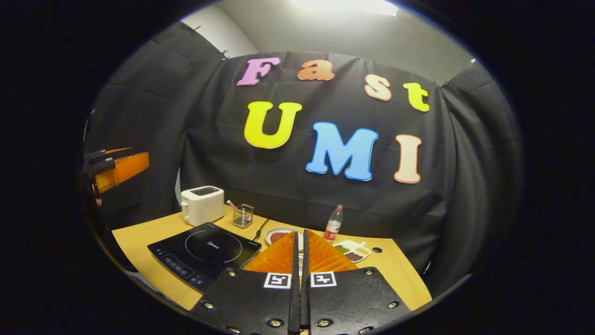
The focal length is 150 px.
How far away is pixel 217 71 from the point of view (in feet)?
2.72

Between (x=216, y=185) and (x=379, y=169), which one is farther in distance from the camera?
(x=216, y=185)

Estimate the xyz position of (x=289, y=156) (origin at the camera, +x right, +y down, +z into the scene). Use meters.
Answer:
(-0.050, -0.091, 0.803)

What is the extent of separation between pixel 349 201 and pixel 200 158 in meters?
1.01

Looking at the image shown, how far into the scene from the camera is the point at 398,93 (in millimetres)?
674

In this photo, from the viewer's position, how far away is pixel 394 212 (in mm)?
674

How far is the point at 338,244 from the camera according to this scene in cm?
59.8

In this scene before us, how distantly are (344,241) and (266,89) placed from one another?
1115mm

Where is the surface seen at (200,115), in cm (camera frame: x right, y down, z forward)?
(-74.2, -47.6, 86.9)

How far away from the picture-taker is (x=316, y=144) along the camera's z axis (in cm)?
77.6

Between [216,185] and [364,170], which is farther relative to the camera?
[216,185]

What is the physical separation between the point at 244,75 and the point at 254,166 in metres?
0.80

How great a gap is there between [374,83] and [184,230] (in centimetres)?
138.1

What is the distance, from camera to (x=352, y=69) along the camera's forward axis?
2.426ft

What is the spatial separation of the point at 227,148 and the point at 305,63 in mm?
890

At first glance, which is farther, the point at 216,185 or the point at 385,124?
the point at 216,185

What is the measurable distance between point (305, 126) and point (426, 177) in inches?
30.93

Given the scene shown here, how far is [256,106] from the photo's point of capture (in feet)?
2.71

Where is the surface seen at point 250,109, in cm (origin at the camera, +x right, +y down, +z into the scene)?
(-30.5, -44.2, 83.2)

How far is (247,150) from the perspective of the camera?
845 mm

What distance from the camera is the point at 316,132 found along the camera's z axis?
778mm
